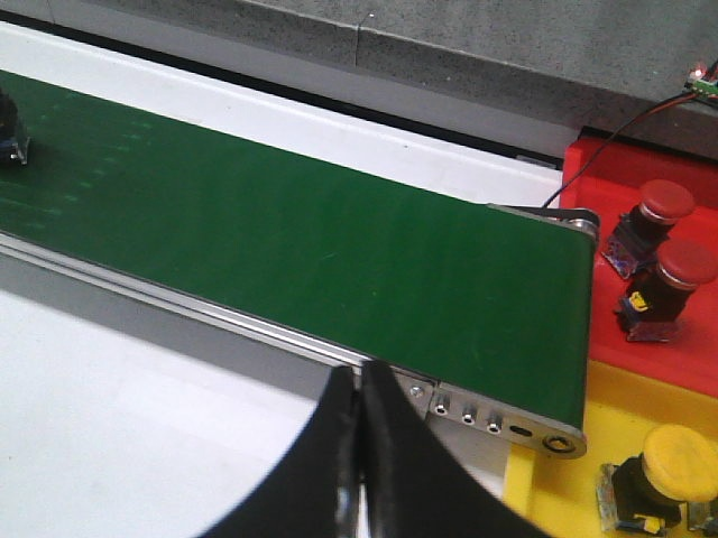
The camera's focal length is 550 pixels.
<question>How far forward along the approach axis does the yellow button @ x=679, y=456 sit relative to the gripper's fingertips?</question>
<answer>Approximately 12.0 centimeters</answer>
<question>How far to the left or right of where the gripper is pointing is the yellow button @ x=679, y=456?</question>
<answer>Right by 15.2 centimeters</answer>
